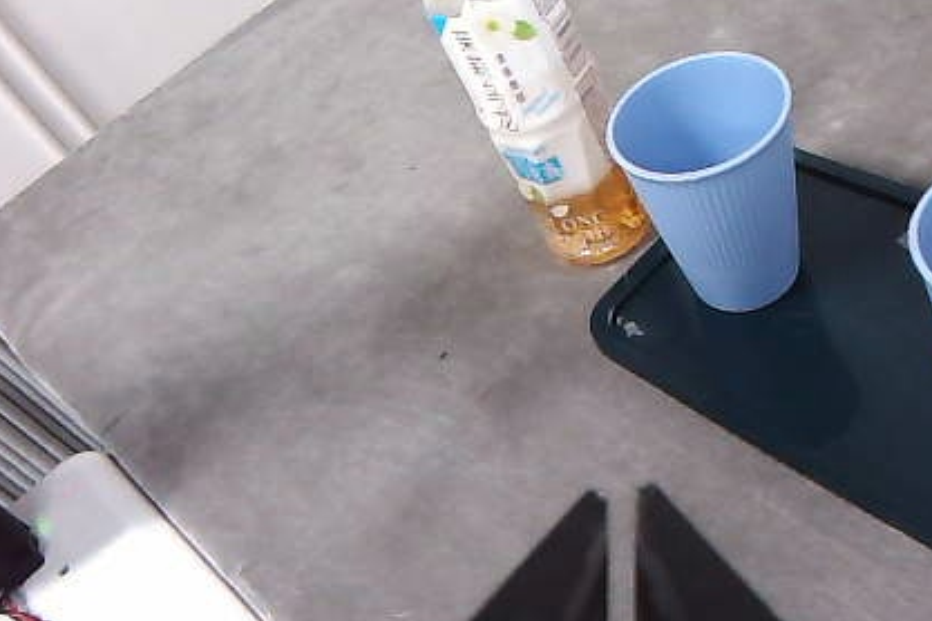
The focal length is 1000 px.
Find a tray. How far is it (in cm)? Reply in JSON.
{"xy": [834, 378], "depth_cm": 45.4}
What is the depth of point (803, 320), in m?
0.481
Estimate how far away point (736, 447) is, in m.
0.451
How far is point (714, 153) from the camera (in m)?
0.486
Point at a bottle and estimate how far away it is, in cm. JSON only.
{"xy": [497, 10], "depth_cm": 43.9}
